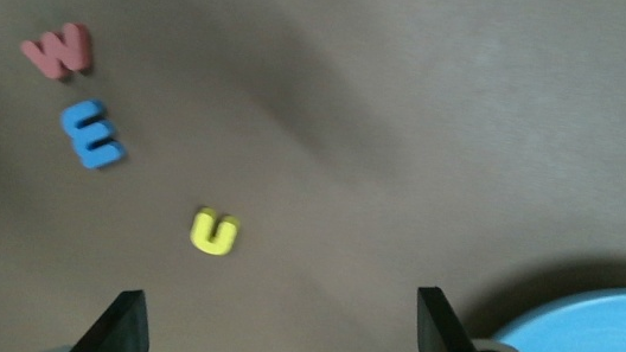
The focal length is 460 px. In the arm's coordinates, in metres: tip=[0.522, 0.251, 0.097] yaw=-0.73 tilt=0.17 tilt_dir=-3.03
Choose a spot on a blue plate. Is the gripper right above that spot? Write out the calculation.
Blue plate: pixel (625, 332)
Going straight down, the gripper lands at: (312, 189)
Error right in the image ≈ 0.178 m
Error up in the image ≈ -0.081 m
Image right, in the arm's axes = (cos(yaw), sin(yaw)) = (cos(-0.73), sin(-0.73)) = (0.745, -0.667)
Image up, in the arm's axes = (-sin(yaw), cos(yaw)) = (0.667, 0.745)
Move = error right × image right + error up × image up = 0.178 × (0.745, -0.667) + (-0.081) × (0.667, 0.745) = (0.079, -0.179) m
Goal = tip + move = (0.522, 0.251) + (0.079, -0.179) = (0.601, 0.072) m
Length of the move = √(0.079² + (-0.179)²) = 0.196 m
Lined up (within 0.02 m)? 0.196 ≥ 0.02, so no
